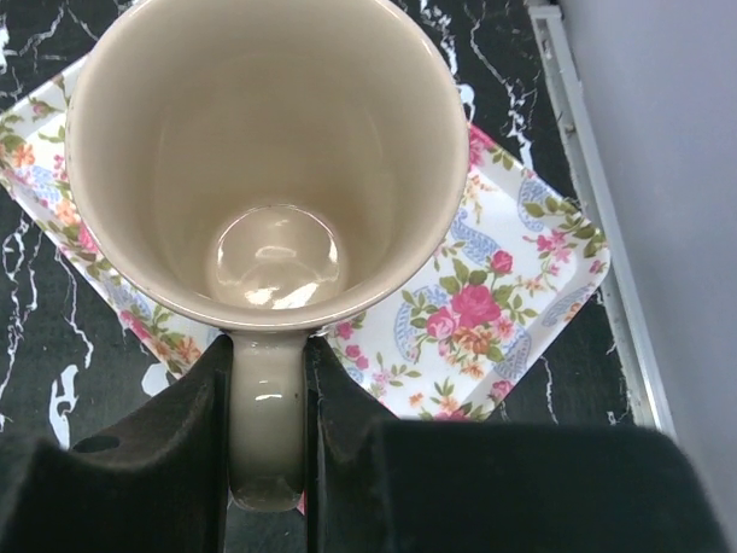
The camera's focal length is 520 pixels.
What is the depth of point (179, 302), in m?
0.11
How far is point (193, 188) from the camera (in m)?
0.16
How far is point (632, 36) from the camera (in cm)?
31.7
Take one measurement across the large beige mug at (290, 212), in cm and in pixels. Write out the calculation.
Real span: about 8.1 cm
Opposite edges: (143, 293), (465, 118)
Span in the image = sqrt((465 - 143)^2 + (293 - 118)^2) = 366 px
